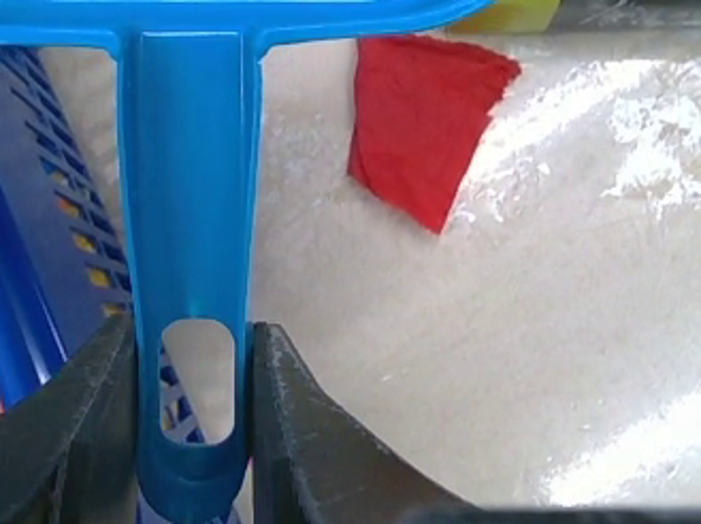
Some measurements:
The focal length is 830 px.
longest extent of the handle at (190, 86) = 3.1 inches
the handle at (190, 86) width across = 0.7 inches
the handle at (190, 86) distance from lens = 4.9 inches
